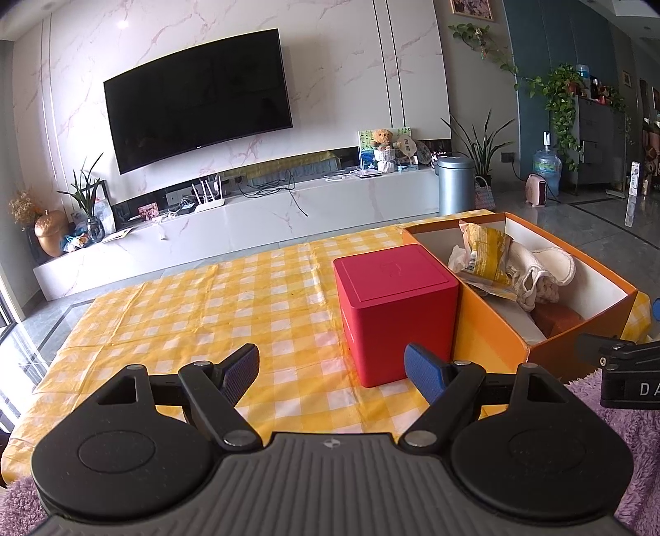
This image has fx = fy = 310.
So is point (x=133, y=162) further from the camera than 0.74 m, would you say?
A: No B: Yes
B
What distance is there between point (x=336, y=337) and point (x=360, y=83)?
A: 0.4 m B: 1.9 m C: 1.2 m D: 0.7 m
B
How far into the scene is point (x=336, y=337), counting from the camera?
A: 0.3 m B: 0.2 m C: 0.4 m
C
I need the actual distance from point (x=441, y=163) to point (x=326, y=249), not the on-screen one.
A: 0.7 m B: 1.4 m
B
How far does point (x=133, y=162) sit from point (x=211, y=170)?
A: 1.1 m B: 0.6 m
B
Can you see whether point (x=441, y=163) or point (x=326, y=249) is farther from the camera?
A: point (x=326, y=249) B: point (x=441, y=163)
B
